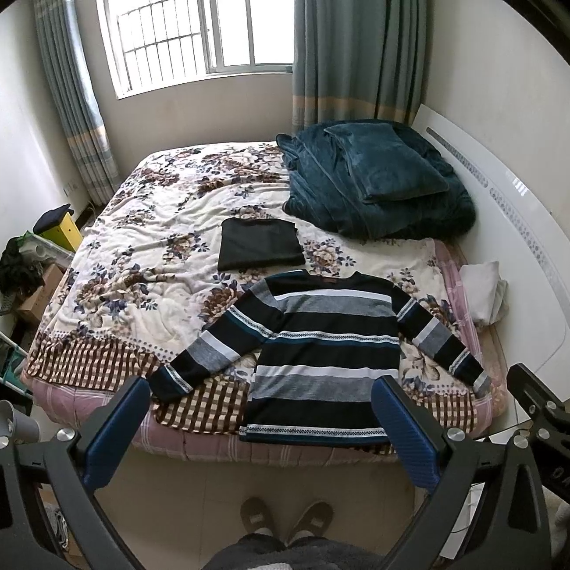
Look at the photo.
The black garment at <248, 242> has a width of 278 mm.
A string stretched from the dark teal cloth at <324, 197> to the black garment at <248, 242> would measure 376 mm.
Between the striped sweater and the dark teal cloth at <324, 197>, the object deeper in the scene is the dark teal cloth.
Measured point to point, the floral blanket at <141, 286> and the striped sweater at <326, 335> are 642 mm apart.
